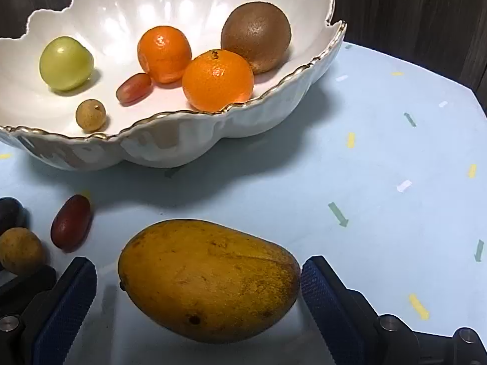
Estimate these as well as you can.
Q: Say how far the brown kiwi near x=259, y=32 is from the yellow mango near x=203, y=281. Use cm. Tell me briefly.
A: That's roughly 16.8 centimeters.
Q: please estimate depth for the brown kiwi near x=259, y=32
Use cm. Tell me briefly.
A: The brown kiwi near x=259, y=32 sits about 19.3 centimeters away.
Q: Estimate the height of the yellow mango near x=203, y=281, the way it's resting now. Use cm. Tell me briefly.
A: Its top is 3.3 centimeters up.
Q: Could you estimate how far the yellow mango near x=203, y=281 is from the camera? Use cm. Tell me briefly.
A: Looks like 10.5 centimeters.
